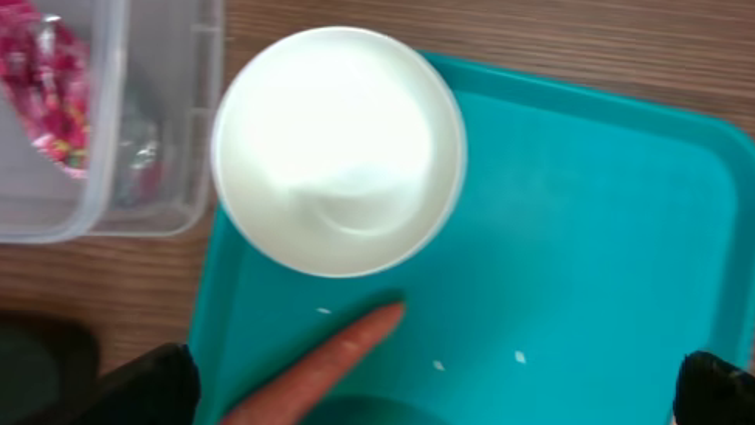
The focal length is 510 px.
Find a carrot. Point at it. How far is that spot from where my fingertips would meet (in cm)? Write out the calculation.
Where the fingertips would meet: at (433, 372), depth ≈ 9.5 cm
Carrot: at (259, 422), depth ≈ 25.6 cm
Ahead = object depth - fingertip depth = 25.6 - 9.5 = 16.1 cm
Right of the fingertips ≈ -9.1 cm
Down from the fingertips ≈ 8.3 cm
Total distance = sqrt(ahead^2 + right^2 + down^2) = sqrt(16.1^2 + (-9.1)^2 + 8.3^2) = 20.3 cm
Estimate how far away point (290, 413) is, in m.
0.26
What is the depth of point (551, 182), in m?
0.29
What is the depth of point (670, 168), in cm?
29.2
